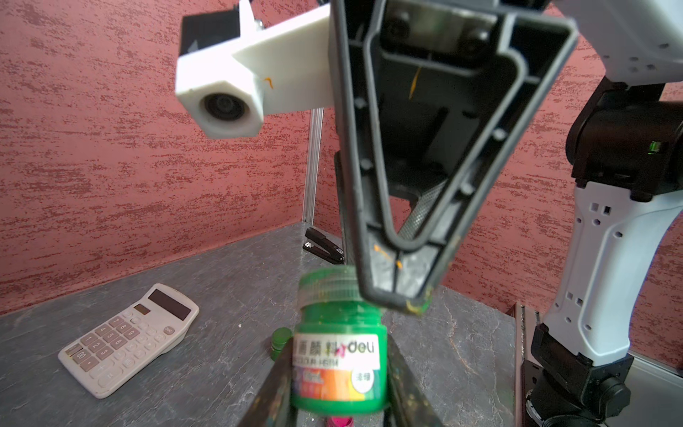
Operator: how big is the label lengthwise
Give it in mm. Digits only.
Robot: 26
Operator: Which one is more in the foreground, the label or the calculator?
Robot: label
